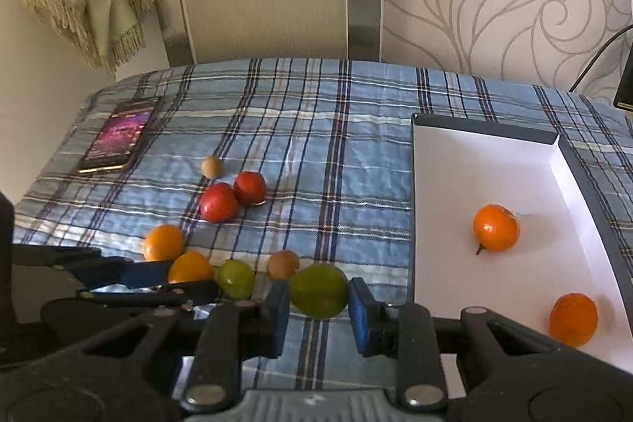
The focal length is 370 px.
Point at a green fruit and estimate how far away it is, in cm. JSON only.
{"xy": [319, 294], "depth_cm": 14.1}
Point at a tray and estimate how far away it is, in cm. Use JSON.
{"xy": [470, 165], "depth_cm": 35.7}
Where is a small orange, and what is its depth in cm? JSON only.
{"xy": [573, 317], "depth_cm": 19.5}
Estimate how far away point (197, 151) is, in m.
0.402
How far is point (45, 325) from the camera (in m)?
0.124
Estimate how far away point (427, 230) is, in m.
0.298
